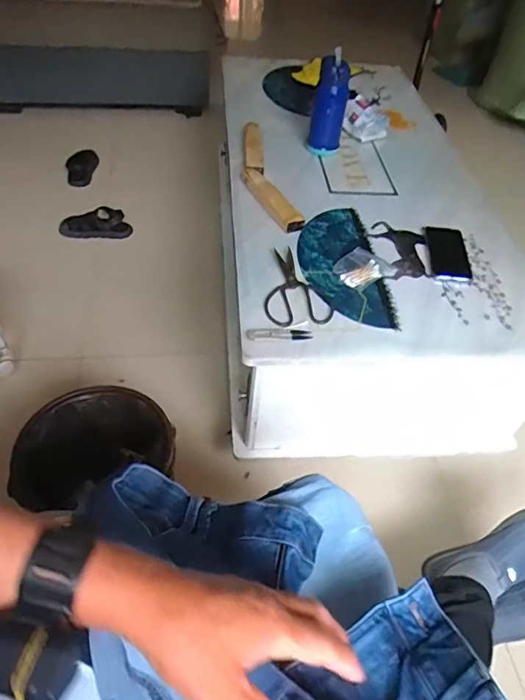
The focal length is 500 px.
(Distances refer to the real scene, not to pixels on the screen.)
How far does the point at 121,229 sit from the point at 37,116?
0.876 meters

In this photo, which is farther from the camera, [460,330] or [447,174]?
[447,174]

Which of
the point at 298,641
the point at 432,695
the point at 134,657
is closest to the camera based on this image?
the point at 298,641

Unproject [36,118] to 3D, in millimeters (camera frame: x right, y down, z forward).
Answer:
(-922, -946, 2051)

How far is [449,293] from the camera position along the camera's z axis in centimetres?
92.6

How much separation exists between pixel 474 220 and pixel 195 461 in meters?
0.812

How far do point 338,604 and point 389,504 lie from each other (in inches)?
24.42

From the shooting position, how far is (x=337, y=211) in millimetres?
1077

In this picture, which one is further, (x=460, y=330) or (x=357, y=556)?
(x=460, y=330)

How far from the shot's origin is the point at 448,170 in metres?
1.243

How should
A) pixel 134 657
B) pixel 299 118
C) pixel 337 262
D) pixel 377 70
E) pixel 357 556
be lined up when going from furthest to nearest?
1. pixel 377 70
2. pixel 299 118
3. pixel 337 262
4. pixel 357 556
5. pixel 134 657

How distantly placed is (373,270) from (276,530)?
1.939 feet

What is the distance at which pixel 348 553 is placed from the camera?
19.76 inches

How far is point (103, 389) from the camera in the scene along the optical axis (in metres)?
0.874

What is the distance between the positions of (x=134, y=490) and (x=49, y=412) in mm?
368

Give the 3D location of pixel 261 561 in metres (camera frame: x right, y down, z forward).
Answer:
(-0.001, 0.199, 0.473)

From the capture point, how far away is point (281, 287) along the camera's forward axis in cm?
89.3

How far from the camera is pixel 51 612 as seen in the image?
0.304 meters

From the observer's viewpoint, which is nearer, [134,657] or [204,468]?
[134,657]

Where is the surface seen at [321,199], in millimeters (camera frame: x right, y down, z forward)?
(129, -327, 1092)

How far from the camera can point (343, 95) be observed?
45.74 inches

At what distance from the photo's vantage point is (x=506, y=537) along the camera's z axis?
2.661ft

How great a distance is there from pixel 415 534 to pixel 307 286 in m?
0.579
